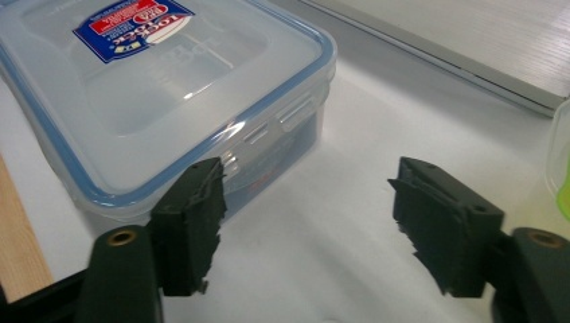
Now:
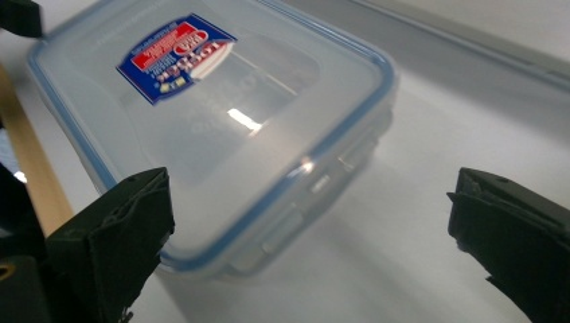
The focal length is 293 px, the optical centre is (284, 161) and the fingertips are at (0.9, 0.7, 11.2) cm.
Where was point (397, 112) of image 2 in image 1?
[336, 90]
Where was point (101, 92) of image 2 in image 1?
[54, 51]
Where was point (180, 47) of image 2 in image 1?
[140, 17]
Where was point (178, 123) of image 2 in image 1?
[127, 80]
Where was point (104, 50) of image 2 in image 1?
[62, 15]
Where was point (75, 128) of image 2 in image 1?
[21, 80]
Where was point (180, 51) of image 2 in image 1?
[139, 20]
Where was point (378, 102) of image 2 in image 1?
[317, 71]
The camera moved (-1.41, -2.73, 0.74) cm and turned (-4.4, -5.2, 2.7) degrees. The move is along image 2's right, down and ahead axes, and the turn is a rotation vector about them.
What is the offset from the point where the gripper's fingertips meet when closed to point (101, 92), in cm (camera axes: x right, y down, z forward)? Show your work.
In image 1: (54, 51)
Lens distortion: small
With the camera's turn undone = (54, 51) rotated by (4.4, 5.2, -2.7) degrees = (83, 43)
Shift in y = 43 - 92 = -49 px
Pixels from centre = 43 - 161 = -118 px
Depth = (focal length * move down - pixels from centre * move ahead) / shift = (293 * (-2.73) - (-118) * 0.74) / (-49) = (-799.89 - (-87.32)) / (-49) = -712.57 / (-49) = 14.5 cm
Right of the camera = (x - centre x) * depth / focal length = (101 - 284) * 14.5 / 293 = -9.1 cm
Down from the camera = (y - centre y) * depth / focal length = (92 - 161) * 14.5 / 293 = -3.4 cm
From the fingertips = (right, down, depth) - fingertips = (-9.1, -3.4, 14.5) - (0.9, 0.7, 11.2) = (-10.0, -4.1, 3.3) cm
Between the fingers? no
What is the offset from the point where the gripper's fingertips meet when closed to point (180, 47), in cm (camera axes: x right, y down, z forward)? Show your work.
In image 1: (140, 17)
Lens distortion: small
With the camera's turn undone = (140, 17) rotated by (4.4, 5.2, -2.7) degrees = (160, 1)
Shift in y = 1 - 47 = -46 px
Pixels from centre = 1 - 161 = -160 px
Depth = (focal length * move down - pixels from centre * move ahead) / shift = (293 * (-2.73) - (-160) * 0.74) / (-46) = (-799.89 - (-118.4)) / (-46) = -681.49 / (-46) = 14.8 cm
Right of the camera = (x - centre x) * depth / focal length = (180 - 284) * 14.8 / 293 = -5.3 cm
Down from the camera = (y - centre y) * depth / focal length = (47 - 161) * 14.8 / 293 = -5.8 cm
From the fingertips = (right, down, depth) - fingertips = (-5.3, -5.8, 14.8) - (0.9, 0.7, 11.2) = (-6.2, -6.5, 3.6) cm
Between the fingers? no
